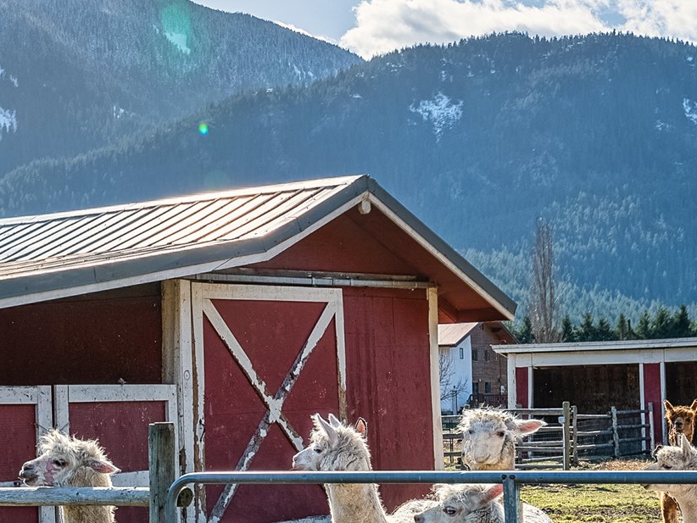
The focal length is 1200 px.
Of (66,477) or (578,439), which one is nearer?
(66,477)

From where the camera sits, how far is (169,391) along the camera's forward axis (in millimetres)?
13212

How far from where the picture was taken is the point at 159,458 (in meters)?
5.41

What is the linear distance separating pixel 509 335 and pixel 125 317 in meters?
50.5

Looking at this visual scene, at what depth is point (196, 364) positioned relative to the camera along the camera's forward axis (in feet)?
44.7

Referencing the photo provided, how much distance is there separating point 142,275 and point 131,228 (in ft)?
11.8

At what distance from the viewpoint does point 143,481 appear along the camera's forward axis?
12.2m

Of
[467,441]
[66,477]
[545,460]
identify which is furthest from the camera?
[545,460]

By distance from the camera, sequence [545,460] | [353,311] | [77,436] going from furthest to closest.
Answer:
[545,460] > [353,311] > [77,436]

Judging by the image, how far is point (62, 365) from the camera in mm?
13448

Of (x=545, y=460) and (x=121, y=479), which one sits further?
(x=545, y=460)

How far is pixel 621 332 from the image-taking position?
59717 mm

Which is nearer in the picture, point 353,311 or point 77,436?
point 77,436

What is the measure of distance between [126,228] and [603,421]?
78.2 feet

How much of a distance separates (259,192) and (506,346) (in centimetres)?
2232

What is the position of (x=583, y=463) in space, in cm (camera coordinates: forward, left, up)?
(3167, -616, -533)

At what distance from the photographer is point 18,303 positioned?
437 inches

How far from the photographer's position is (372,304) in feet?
53.1

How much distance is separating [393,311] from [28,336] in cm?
535

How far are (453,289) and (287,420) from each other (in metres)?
3.80

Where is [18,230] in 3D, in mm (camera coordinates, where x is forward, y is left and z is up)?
(17490, 4871, 461)

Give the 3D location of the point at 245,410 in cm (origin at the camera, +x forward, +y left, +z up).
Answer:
(1423, 124, -179)

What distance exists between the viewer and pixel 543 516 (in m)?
7.74
